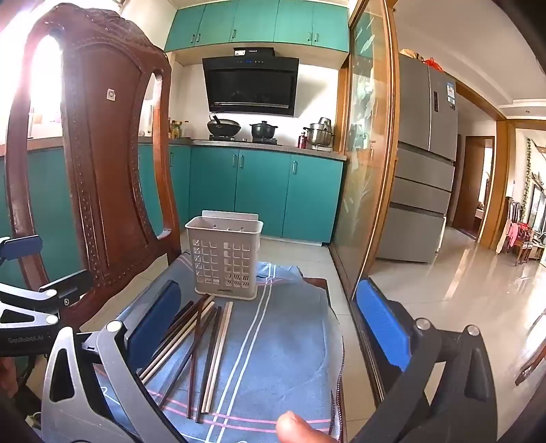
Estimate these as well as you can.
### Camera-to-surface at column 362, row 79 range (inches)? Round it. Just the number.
46

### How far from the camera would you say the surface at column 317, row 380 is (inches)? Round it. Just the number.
9

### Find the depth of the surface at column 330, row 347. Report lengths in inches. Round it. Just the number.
12

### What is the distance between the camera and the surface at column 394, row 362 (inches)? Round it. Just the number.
2

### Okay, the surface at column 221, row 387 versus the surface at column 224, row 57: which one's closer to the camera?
surface at column 221, row 387

